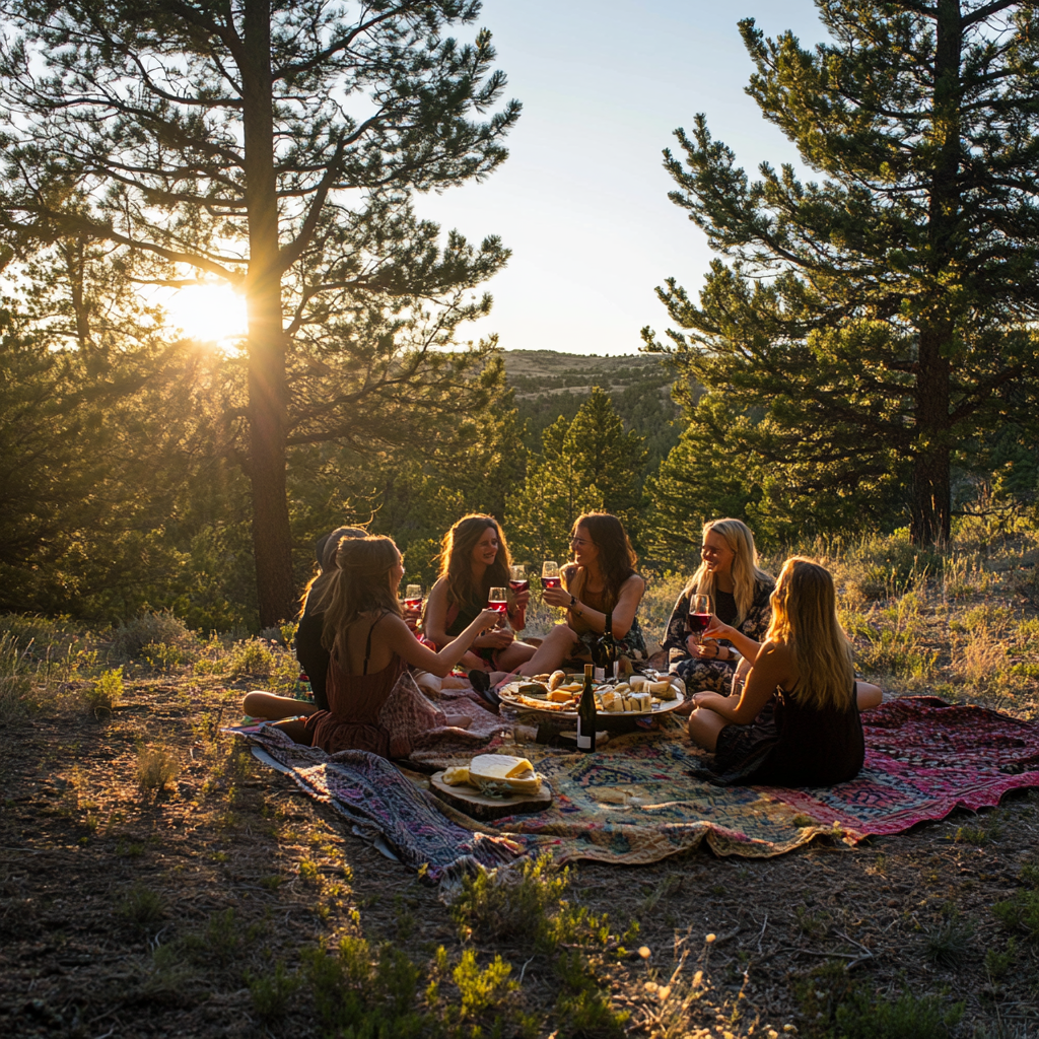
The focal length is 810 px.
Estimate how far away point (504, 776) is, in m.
3.846
